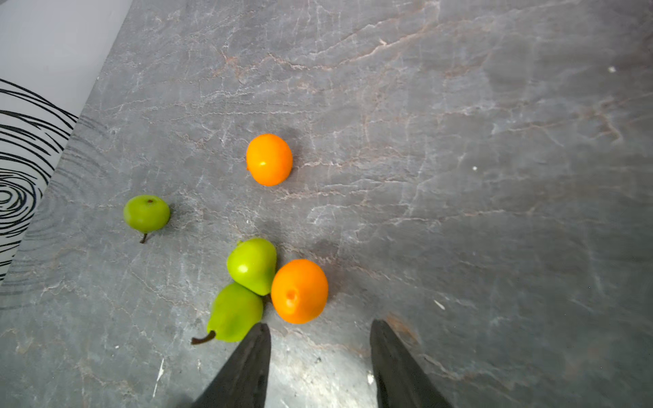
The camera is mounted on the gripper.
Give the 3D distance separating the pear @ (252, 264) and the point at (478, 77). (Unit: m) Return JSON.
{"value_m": 0.172}
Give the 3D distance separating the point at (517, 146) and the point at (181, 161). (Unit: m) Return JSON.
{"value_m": 0.260}
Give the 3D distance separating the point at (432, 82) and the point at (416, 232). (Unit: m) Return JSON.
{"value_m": 0.091}
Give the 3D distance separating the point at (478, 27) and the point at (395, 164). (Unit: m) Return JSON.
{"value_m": 0.095}
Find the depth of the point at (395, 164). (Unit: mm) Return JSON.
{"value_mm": 144}
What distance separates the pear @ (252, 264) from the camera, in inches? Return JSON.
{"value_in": 5.5}
